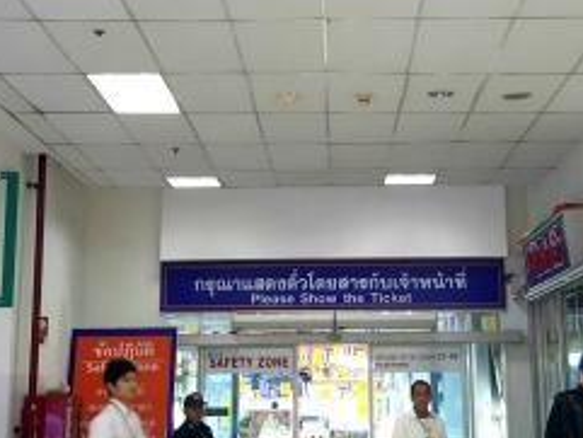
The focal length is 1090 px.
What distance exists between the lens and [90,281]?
11164mm

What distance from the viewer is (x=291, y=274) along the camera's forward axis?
36.2 ft

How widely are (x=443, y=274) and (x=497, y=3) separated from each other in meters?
5.49

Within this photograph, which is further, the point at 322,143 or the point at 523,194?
the point at 523,194

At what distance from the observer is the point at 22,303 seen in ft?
30.0

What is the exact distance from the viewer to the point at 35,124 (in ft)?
27.6

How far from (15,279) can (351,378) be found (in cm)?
400

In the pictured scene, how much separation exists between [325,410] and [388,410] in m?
0.85

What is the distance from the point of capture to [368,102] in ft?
25.7

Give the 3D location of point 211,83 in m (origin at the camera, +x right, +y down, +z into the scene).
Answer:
(-0.54, -0.92, 7.34)

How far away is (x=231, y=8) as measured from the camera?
589 cm

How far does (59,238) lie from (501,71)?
4760 millimetres

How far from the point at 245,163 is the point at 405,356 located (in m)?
2.81

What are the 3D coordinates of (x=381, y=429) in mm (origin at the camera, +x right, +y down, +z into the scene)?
(909, 2127, 11080)

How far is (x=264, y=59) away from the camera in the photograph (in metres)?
6.80

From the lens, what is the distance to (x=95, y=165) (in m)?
9.97

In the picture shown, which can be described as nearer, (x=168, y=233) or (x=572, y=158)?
(x=572, y=158)

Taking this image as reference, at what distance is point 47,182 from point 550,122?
14.3ft

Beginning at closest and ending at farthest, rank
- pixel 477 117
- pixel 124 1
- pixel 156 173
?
1. pixel 124 1
2. pixel 477 117
3. pixel 156 173

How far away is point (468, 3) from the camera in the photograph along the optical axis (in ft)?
19.2

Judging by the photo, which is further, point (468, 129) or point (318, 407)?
point (318, 407)

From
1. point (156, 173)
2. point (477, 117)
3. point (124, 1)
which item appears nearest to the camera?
point (124, 1)

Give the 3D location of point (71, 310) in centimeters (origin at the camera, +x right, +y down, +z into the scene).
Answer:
(-214, 89, 1068)
